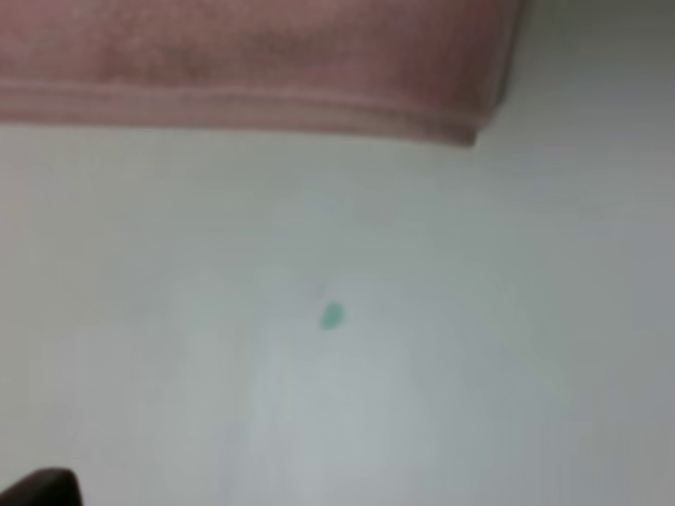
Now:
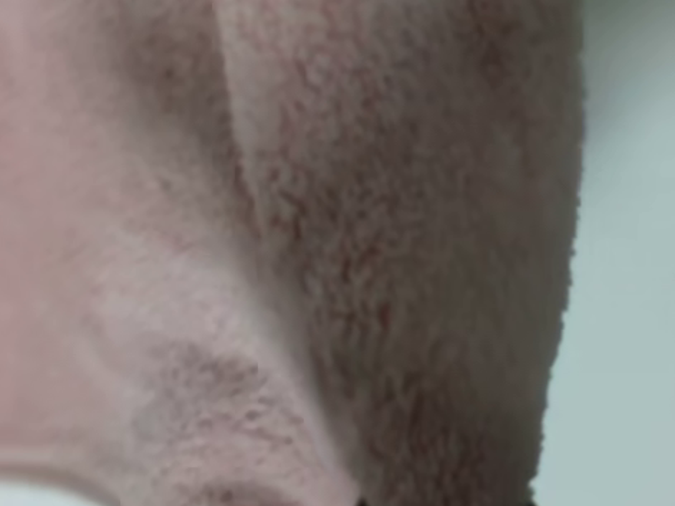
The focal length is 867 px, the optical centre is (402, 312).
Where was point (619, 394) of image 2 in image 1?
out of view
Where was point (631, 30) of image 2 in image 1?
out of view
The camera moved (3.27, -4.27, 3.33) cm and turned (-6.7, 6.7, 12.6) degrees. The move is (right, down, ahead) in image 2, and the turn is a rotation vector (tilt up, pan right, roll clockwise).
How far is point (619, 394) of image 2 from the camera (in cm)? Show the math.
Same point in image 1: out of view, so can't triangulate
Estimated depth: about 22.7 cm
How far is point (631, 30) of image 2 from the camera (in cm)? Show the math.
Same point in image 1: out of view, so can't triangulate
Estimated depth: about 19.2 cm
